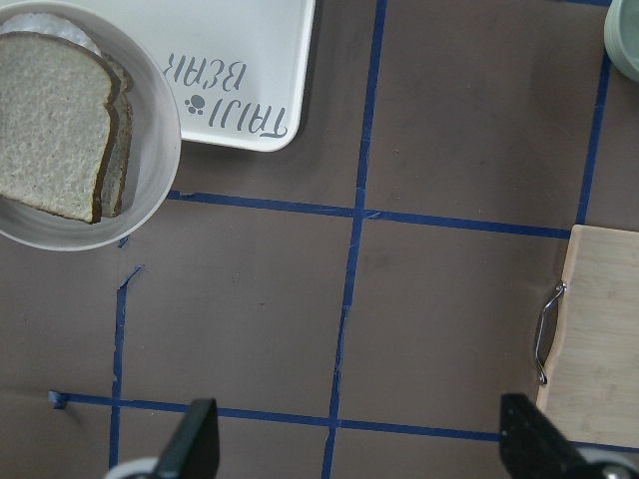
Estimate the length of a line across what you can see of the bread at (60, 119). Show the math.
Actual size ≈ 12.5 cm
Endpoints: (60, 38), (60, 215)
Size in the image = 215 - 38 = 177 px
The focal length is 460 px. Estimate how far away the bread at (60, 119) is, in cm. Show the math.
Depth = focal length × actual size / size in the image = 460 × 12.5 / 177 = 32.5 cm
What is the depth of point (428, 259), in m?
0.497
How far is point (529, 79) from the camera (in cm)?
47.1
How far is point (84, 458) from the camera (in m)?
0.527
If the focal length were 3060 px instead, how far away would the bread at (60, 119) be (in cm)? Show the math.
Depth = focal length × actual size / size in the image = 3060 × 12.5 / 177 = 216.1 cm
